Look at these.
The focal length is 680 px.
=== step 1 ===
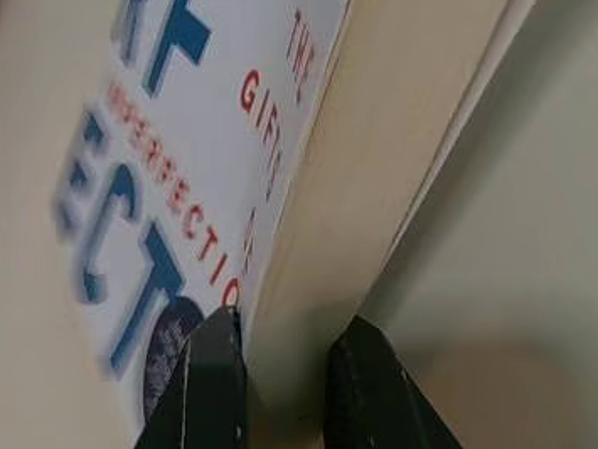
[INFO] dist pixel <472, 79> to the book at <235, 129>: 57 millimetres
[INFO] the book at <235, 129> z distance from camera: 125 millimetres
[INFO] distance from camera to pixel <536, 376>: 90 millimetres
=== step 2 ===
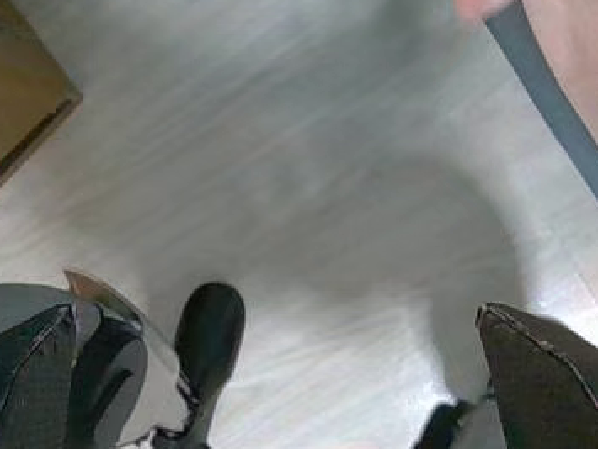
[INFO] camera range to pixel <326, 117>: 689 millimetres
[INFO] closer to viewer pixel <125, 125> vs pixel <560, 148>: Pixel <560, 148>
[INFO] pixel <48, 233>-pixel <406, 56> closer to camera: Pixel <406, 56>
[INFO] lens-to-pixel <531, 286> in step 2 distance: 656 millimetres
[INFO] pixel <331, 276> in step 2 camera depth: 700 millimetres
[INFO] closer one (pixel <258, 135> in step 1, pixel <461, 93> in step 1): Pixel <461, 93> in step 1
